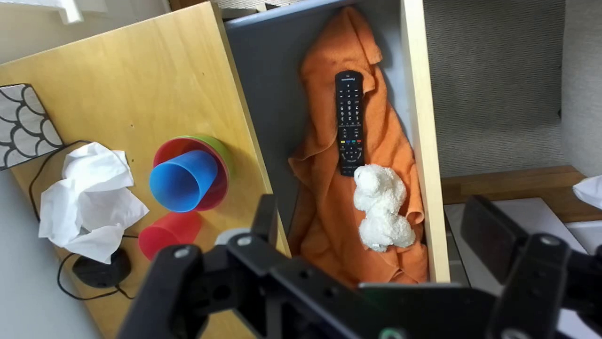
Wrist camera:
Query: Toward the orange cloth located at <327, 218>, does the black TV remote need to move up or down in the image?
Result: Down
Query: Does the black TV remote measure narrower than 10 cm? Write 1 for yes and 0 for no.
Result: 1
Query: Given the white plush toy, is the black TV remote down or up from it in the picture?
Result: Up
